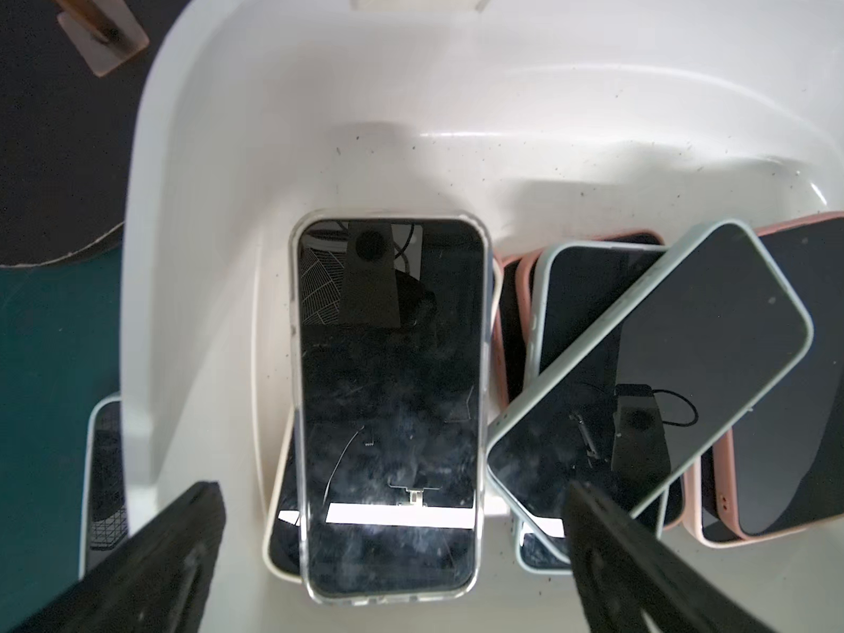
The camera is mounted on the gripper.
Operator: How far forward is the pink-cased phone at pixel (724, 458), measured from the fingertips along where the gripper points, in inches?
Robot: 2.5 inches.
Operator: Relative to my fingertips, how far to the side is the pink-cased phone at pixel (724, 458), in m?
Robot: Right: 0.165 metres.
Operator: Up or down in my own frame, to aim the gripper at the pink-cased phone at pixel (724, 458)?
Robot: Down.
